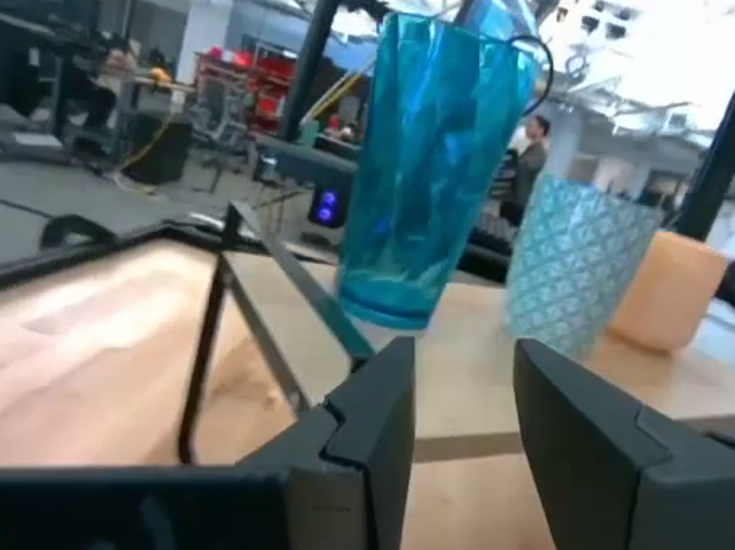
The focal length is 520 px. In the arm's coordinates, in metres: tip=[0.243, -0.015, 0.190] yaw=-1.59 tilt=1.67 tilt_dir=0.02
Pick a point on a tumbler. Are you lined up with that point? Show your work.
Tumbler: at (431, 166)
Going straight down, the gripper lands: below the image
Offset right in the image ≈ -0.014 m
Offset up in the image ≈ 0.176 m
Image right, in the arm's axes = (cos(yaw), sin(yaw)) = (cos(-1.59), sin(-1.59)) = (-0.019, -1.000)
Image up, in the arm's axes = (-sin(yaw), cos(yaw)) = (1.000, -0.019)
Move = offset right × image right + offset up × image up = -0.014 × (-0.019, -1.000) + 0.176 × (1.000, -0.019) = (0.176, 0.011) m
Goal = tip + move = (0.243, -0.015) + (0.176, 0.011) = (0.419, -0.004) m
Length of the move = √(0.176² + 0.011²) = 0.176 m
Lined up (within 0.02 m)? 0.176 ≥ 0.02, so no
